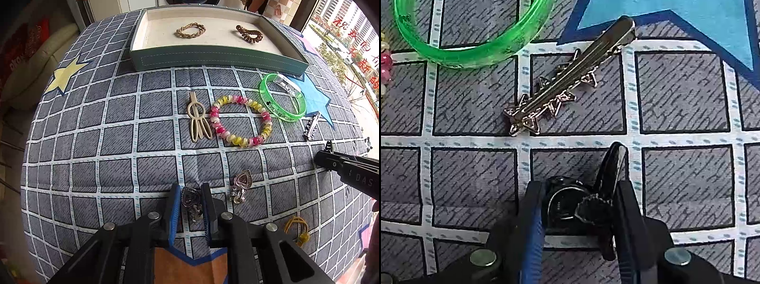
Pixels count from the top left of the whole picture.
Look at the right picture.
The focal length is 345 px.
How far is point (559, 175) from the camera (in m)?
0.131
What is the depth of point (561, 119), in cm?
13.5
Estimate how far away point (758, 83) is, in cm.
13.3
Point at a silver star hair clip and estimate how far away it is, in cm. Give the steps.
Position in the image: (570, 76)
Opposite edges: (508, 130), (635, 27)
Span in the image = sqrt((635 - 508)**2 + (130 - 27)**2) = 164 px
True span ~ 6.6 cm
Depth = focal length * true span / span in the image = 345 * 6.6 / 164 = 13.9 cm
